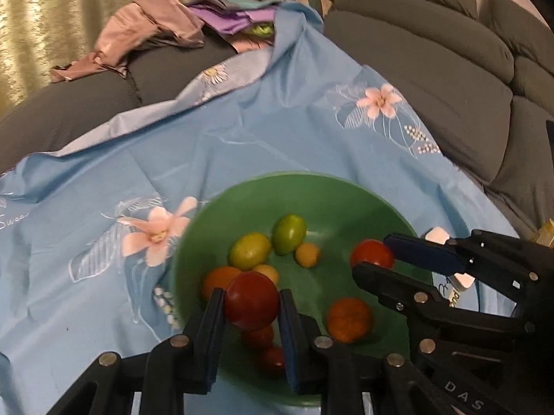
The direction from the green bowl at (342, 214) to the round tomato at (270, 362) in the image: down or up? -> down
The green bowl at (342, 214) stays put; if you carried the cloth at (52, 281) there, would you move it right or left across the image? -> right
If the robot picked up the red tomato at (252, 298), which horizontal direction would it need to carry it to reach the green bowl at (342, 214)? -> right
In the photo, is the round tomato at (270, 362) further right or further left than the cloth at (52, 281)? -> right
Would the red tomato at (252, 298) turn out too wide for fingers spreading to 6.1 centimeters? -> no
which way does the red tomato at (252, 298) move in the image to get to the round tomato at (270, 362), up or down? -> down
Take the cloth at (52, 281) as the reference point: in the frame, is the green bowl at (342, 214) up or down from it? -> up
